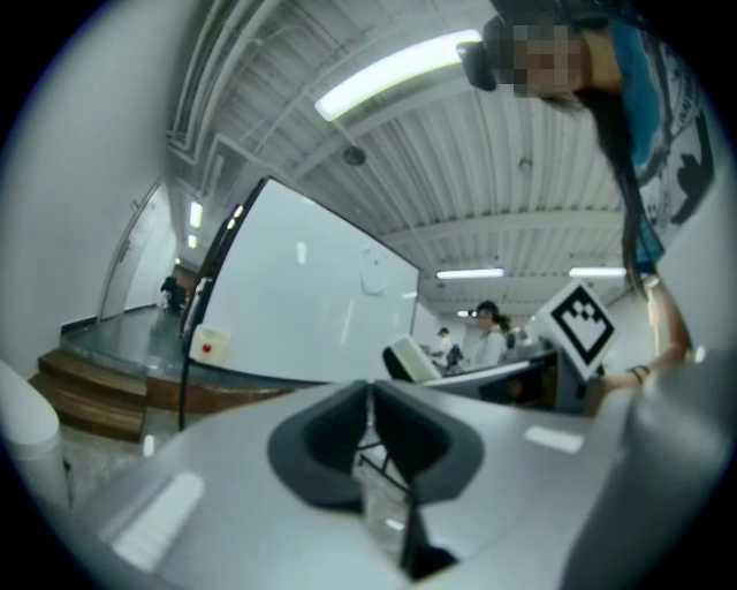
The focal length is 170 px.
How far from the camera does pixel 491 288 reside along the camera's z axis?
12.365ft

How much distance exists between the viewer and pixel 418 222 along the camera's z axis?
2.498 m

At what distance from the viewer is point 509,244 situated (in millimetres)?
2320

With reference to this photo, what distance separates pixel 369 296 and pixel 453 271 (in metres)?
2.460

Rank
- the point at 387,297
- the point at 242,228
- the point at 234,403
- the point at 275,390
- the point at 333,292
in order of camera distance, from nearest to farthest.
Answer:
1. the point at 242,228
2. the point at 333,292
3. the point at 387,297
4. the point at 234,403
5. the point at 275,390

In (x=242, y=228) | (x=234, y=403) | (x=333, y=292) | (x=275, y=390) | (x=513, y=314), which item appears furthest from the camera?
(x=513, y=314)

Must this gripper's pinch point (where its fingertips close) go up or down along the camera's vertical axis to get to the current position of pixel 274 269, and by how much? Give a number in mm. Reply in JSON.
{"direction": "up", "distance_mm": 166}

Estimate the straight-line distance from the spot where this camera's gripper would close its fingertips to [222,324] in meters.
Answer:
0.744

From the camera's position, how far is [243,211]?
2.122 feet

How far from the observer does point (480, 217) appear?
2.004 meters

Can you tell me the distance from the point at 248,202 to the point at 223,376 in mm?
1961

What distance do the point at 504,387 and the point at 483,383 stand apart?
17 millimetres

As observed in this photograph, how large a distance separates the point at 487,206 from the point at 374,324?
2.122 metres

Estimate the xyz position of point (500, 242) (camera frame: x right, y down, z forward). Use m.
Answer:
(2.086, -0.832, 2.346)

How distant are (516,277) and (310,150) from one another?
420.7 centimetres

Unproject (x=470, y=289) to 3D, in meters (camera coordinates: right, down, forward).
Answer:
(2.564, -0.116, 4.089)

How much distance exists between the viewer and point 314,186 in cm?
213.9

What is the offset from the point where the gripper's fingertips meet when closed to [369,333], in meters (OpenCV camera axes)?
(-0.015, 0.178, 0.896)

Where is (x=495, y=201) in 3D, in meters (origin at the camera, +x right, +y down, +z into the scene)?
(1.541, -1.148, 1.710)

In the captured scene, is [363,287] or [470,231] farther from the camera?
[470,231]

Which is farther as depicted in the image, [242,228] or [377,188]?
[377,188]

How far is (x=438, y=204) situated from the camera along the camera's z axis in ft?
6.726

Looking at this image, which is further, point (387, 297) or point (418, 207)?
point (418, 207)

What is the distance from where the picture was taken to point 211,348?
1.499 ft

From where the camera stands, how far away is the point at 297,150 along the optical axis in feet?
5.280

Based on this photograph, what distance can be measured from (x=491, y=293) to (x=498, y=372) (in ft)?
16.268

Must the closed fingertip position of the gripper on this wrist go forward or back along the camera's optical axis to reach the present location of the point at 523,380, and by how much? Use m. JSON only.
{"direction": "back", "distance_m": 0.020}
